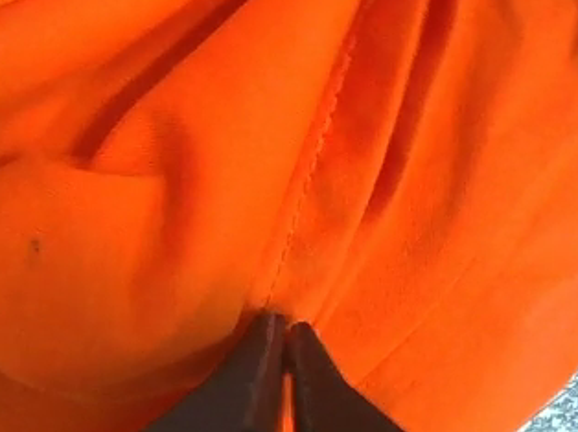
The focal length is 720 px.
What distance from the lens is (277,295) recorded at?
0.142 metres

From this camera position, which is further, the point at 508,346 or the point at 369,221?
the point at 508,346

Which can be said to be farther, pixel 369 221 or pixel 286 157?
pixel 369 221

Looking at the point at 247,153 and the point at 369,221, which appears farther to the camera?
the point at 369,221

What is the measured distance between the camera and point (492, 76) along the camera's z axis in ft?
0.502

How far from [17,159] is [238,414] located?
0.054m

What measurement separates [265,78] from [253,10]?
0.012 meters

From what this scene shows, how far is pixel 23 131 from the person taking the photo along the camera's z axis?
117 millimetres

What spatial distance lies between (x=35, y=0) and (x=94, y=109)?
0.75 inches

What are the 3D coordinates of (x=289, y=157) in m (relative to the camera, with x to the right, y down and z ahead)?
(0.000, -0.010, 0.128)

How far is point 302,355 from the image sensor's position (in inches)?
4.67

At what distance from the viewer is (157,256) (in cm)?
11.8

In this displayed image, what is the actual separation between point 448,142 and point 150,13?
68 mm

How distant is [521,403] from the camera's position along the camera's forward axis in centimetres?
17.7

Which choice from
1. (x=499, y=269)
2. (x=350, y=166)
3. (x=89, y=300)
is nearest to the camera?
(x=89, y=300)

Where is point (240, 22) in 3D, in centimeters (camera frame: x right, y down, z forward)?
(-0.8, -3.2, 12.1)

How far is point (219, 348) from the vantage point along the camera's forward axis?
0.427 ft

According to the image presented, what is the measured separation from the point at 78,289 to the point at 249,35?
1.95 inches

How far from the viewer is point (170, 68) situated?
125 mm

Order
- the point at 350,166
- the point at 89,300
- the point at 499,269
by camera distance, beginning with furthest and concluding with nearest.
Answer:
the point at 499,269
the point at 350,166
the point at 89,300

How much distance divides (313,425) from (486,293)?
88 millimetres

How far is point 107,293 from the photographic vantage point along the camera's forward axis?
0.115m

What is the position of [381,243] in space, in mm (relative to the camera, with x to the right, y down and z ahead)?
(20, 6, 153)
